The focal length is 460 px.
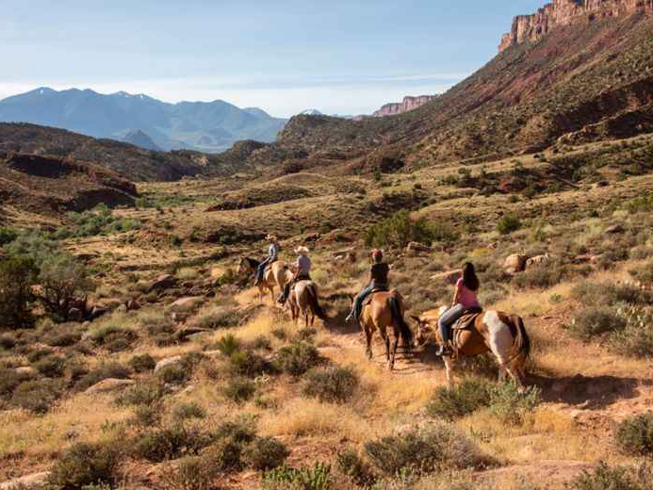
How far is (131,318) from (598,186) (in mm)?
43941

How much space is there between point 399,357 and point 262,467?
512 centimetres

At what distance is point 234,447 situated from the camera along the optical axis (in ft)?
20.3

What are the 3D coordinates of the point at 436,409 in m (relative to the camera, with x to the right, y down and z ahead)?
(1.70, 2.53, 7.06)

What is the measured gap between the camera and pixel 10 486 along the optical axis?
19.3ft

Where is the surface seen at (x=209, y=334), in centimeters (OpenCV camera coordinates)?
(-368, 282, 1480)

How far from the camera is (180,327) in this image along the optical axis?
53.4ft

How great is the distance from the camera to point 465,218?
4010 cm

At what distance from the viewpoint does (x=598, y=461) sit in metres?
4.76

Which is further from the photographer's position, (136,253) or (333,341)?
(136,253)

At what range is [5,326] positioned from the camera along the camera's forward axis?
62.0 feet

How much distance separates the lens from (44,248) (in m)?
39.5

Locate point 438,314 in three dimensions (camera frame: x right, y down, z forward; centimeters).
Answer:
(238, 147, 972)

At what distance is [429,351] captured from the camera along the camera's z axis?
1041cm

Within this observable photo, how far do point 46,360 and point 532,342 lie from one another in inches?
486

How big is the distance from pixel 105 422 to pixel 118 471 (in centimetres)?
207

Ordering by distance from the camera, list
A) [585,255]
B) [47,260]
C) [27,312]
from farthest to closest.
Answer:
[47,260], [27,312], [585,255]

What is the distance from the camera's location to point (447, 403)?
23.2 ft

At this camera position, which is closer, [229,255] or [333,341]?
[333,341]

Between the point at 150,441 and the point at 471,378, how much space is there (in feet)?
16.5

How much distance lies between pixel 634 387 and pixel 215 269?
986 inches

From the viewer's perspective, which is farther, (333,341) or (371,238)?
(371,238)

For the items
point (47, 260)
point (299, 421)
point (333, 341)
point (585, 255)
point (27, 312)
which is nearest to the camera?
point (299, 421)
